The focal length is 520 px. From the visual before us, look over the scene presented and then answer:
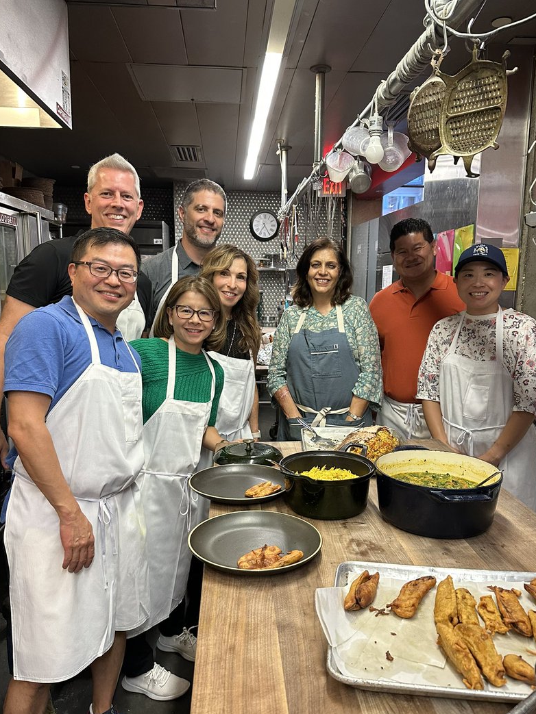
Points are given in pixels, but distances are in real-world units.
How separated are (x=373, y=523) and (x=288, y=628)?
565 millimetres

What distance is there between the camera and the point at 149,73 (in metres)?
4.30

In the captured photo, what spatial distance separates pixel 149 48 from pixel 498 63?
115 inches

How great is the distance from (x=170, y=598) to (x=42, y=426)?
1.10 m

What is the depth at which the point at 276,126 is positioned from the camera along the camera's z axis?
5.65 m

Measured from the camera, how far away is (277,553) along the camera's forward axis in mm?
1268

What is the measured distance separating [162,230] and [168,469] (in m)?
7.60

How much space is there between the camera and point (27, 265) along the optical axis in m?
2.06

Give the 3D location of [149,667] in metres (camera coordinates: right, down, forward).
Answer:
(-0.52, 1.38, 2.25)

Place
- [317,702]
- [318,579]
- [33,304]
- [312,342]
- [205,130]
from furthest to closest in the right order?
1. [205,130]
2. [312,342]
3. [33,304]
4. [318,579]
5. [317,702]

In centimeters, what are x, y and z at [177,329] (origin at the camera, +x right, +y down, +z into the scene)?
(-38, -11, 216)

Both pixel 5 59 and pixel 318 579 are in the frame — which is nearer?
pixel 318 579

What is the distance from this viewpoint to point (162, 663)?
2.42 m

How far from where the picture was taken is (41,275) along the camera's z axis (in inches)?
81.3

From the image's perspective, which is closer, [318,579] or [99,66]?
[318,579]

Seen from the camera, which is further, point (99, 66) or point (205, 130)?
point (205, 130)

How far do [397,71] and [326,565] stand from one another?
7.58 feet

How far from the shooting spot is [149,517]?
2.07m

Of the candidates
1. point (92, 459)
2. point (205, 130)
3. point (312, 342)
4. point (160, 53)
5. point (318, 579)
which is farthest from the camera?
point (205, 130)

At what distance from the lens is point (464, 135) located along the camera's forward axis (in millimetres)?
1859

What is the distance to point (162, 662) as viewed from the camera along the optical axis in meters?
2.43

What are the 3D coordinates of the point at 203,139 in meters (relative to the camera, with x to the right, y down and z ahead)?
(-0.78, -2.61, 6.35)

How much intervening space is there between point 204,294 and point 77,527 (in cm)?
100
